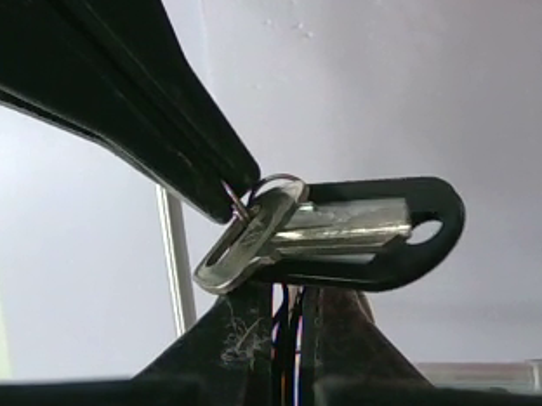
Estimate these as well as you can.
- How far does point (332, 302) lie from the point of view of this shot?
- Estimated at 0.110m.
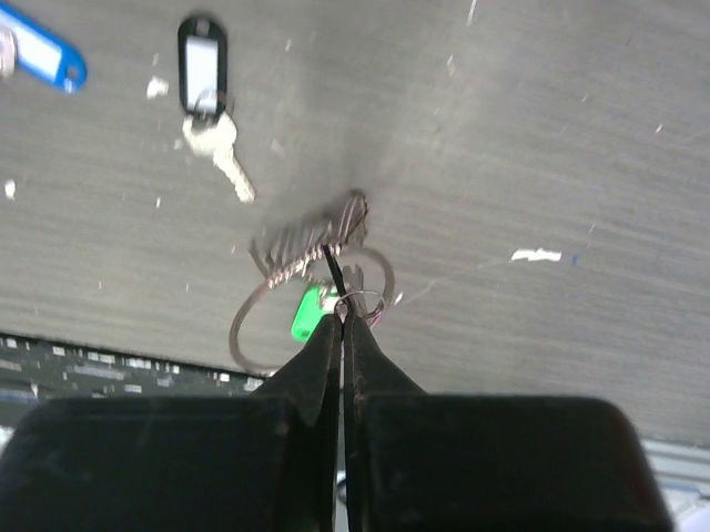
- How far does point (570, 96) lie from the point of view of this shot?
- Estimated at 0.217m.
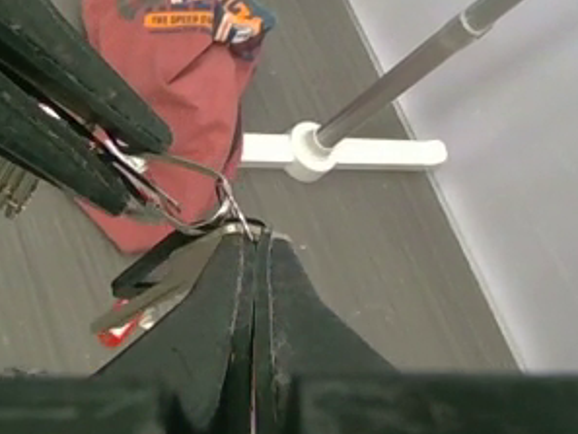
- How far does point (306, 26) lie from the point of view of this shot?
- Estimated at 0.884m.
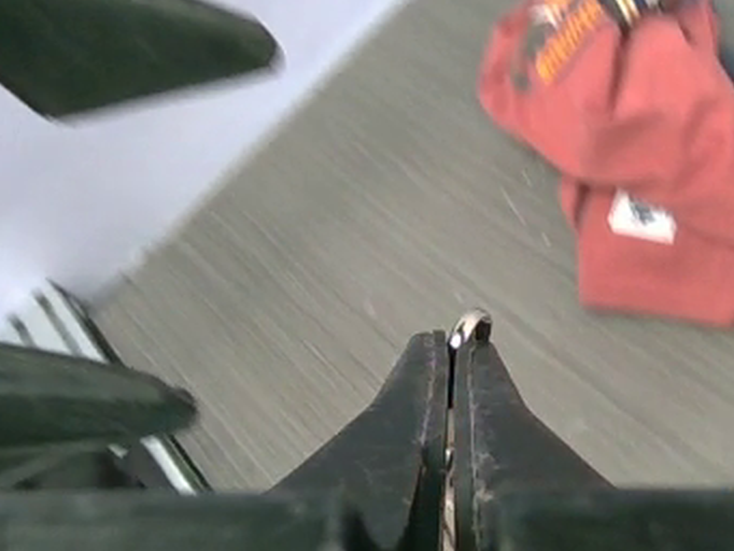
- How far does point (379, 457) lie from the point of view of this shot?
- Estimated at 0.091m.
